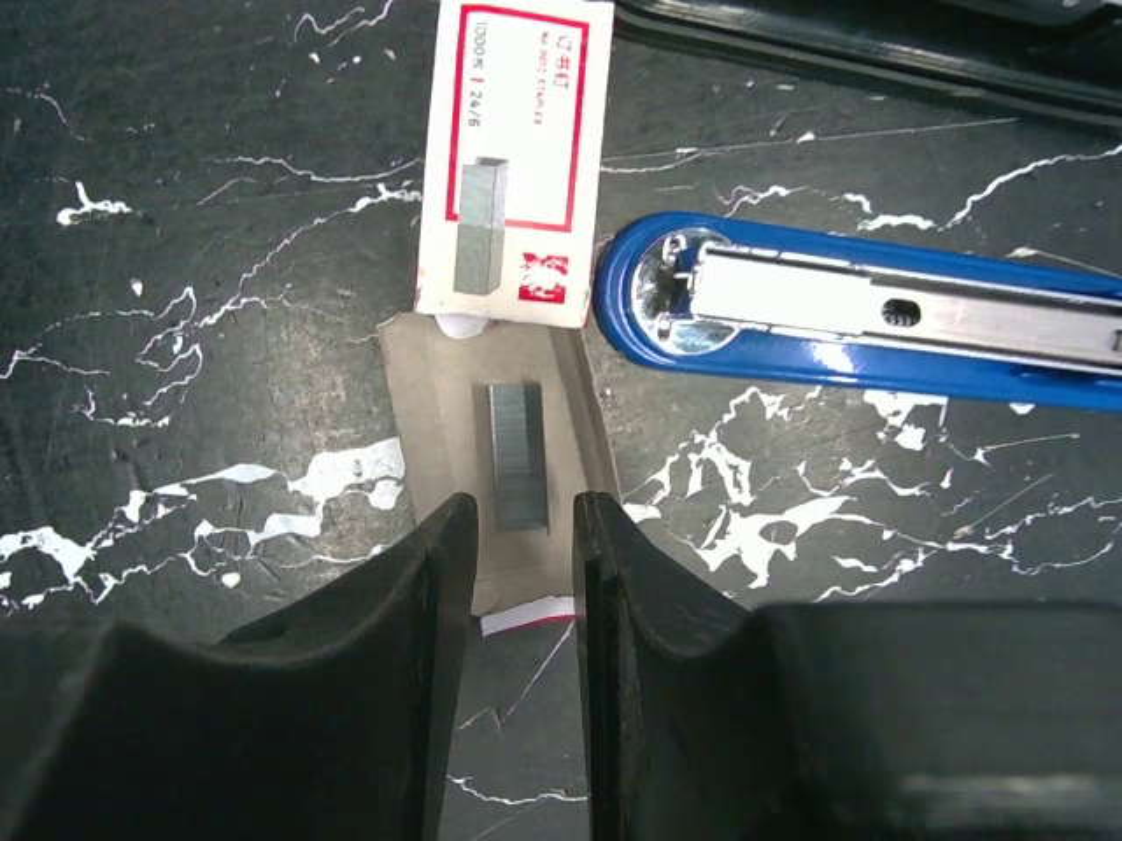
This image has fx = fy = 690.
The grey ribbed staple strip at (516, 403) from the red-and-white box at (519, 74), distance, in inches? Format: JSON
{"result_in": 2.8}

